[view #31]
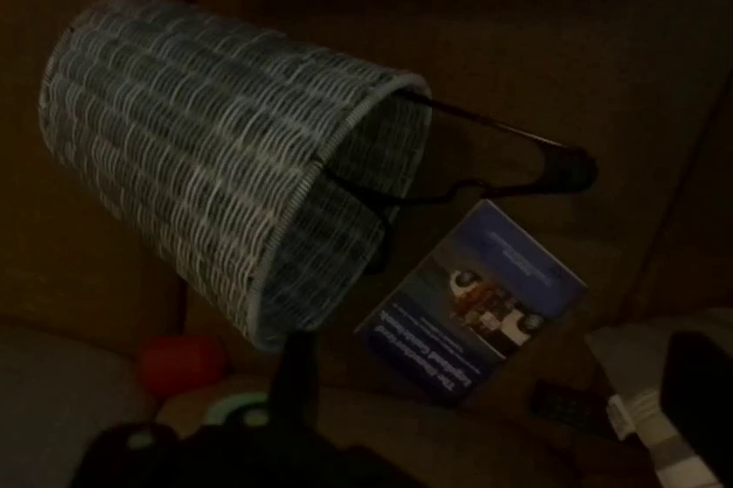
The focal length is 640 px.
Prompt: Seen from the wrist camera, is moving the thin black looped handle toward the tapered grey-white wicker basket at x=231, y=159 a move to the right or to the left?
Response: left

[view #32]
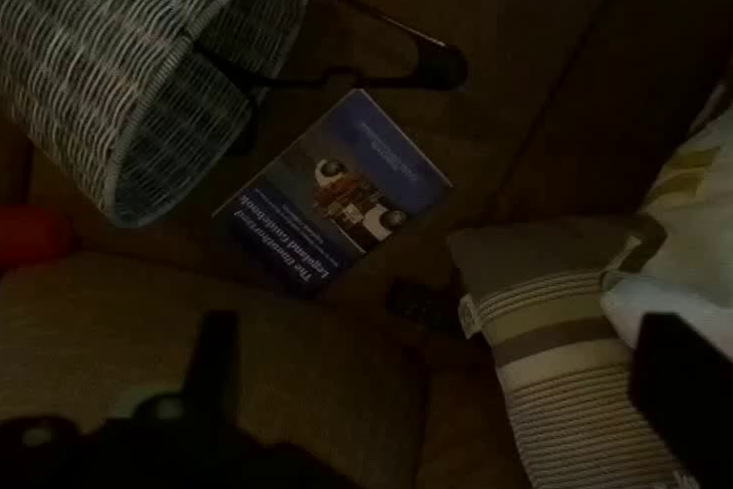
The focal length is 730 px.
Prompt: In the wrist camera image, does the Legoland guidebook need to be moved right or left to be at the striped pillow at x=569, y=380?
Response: right

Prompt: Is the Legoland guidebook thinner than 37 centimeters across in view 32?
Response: yes

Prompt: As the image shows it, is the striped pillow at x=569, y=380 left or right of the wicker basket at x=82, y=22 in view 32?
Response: right

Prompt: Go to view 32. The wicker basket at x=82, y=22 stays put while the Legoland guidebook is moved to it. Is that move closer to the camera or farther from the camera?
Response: closer

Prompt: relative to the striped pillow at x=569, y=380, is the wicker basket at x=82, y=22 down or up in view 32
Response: up

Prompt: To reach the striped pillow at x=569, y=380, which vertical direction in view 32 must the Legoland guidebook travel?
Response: down

